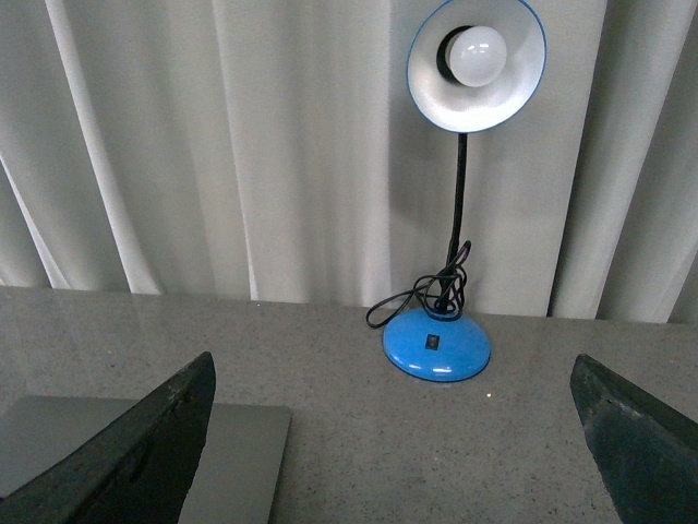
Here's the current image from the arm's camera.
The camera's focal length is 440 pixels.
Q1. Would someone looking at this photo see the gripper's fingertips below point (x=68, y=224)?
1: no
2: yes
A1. 2

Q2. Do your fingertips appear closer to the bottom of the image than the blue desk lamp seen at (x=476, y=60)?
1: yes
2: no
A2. 1

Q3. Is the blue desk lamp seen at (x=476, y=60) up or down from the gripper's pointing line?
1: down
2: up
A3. 2

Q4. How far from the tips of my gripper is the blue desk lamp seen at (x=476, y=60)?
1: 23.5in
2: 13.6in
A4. 2

